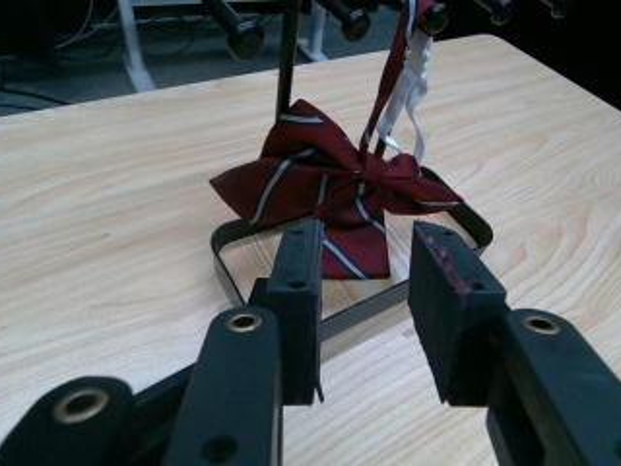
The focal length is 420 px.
Between the spot at 200,237 and the spot at 495,185, how far is it (inches)?
11.1 inches
what is distance of the spot at 113,61 to the camera
Give it in inches.
64.4 inches
the depth at the spot at 369,235 (inches)?
11.9 inches
What is the depth value of the spot at 385,243 (inches)?
12.0 inches
Would the spot at 495,185 be farther from the viewpoint than the spot at 154,251? Return a boolean.
true
Let me know the depth of the spot at 66,255. Give it in inches.
11.8 inches
Report the depth value at the spot at 200,237. Give it in inches.
12.8 inches
